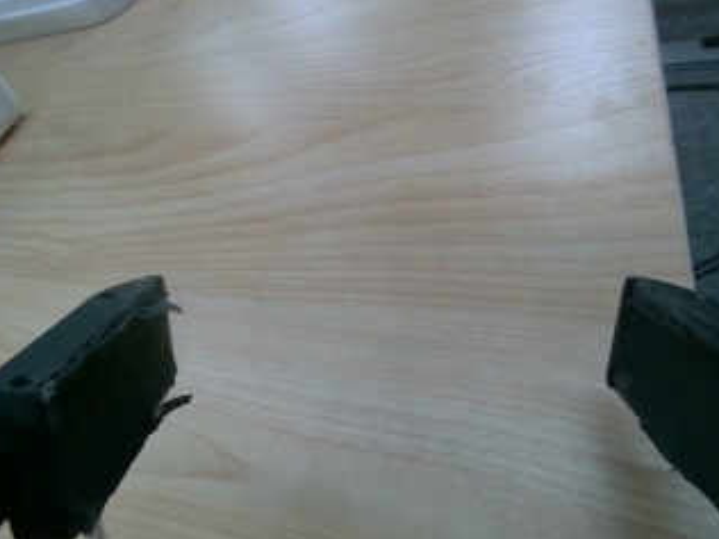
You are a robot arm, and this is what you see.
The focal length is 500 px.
which farther point (55, 135) vs point (258, 387): Point (55, 135).
point (271, 417) or point (490, 155) farther away: Point (490, 155).
depth order point (19, 217) vs point (606, 483) - farther: Point (19, 217).
true distance point (19, 217) to point (258, 387): 0.157 metres.
d(point (55, 135), point (606, 483)): 0.281 metres.
